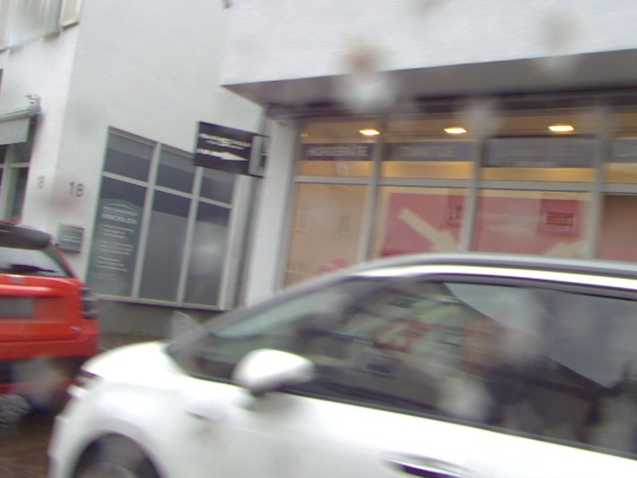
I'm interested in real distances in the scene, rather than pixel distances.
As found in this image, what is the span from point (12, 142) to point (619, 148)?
9161 mm

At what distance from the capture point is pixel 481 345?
2.06 meters

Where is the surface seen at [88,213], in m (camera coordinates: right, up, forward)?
(-3.62, 0.37, 10.03)

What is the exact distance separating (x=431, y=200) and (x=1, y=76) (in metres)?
8.64

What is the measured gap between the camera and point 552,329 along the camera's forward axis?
75.6 inches

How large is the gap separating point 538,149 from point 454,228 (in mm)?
1613

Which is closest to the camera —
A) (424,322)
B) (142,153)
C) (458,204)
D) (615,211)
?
(424,322)

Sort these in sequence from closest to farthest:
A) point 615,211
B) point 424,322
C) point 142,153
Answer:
point 424,322 → point 615,211 → point 142,153

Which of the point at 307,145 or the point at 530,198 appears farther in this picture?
the point at 307,145

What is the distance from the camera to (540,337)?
1.98 m

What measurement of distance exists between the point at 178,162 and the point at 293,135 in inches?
198

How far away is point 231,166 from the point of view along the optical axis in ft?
25.1

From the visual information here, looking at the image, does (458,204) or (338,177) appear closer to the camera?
(458,204)

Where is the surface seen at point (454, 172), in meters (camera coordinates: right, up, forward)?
(1.60, 0.75, 7.21)

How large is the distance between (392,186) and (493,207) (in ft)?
3.91

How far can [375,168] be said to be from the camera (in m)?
6.62

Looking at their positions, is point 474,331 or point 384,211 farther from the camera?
point 384,211

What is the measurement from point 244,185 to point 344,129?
4.85m

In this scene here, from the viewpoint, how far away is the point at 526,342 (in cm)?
197

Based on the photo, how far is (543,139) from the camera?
5744 mm

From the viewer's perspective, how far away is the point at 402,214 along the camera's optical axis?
753cm

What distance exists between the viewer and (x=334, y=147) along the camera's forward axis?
320 inches

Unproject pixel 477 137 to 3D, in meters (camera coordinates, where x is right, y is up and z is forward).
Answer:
(1.79, 1.09, 6.90)
